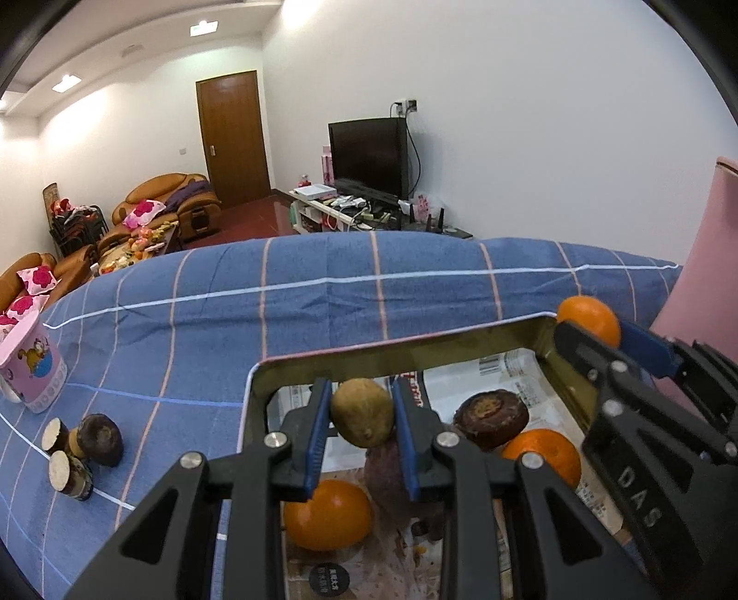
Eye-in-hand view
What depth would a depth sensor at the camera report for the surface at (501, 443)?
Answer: 12.1 cm
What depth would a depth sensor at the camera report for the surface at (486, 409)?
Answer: 13.5 cm
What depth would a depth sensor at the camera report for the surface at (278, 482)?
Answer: 6.5 cm
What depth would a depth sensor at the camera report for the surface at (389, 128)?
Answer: 120.3 cm
